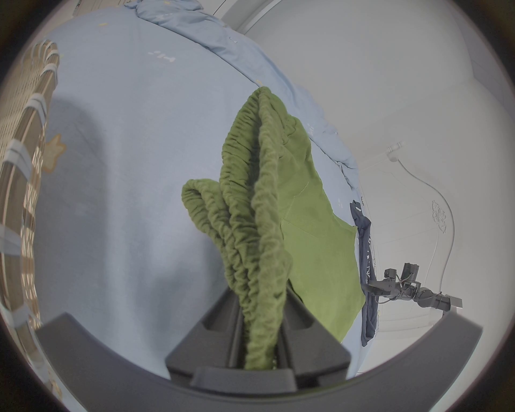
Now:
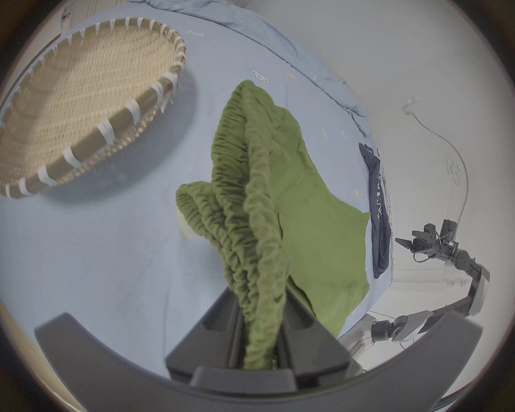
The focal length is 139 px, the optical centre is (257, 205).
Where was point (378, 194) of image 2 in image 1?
[368, 257]
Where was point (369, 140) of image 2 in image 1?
[356, 193]
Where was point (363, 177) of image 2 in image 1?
[355, 248]
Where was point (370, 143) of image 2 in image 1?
[357, 197]
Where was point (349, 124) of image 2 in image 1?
[341, 182]
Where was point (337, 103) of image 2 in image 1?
[329, 158]
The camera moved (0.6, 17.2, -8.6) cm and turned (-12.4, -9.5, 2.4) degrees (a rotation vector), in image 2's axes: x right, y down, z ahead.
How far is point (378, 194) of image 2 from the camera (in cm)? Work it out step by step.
Match in image 1: (368, 257)
Lens distortion: too large to triangulate
Depth by eye ≈ 55.4 cm
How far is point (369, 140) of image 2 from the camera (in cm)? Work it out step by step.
Match in image 1: (356, 193)
Lens distortion: too large to triangulate
Depth by eye ≈ 79.0 cm
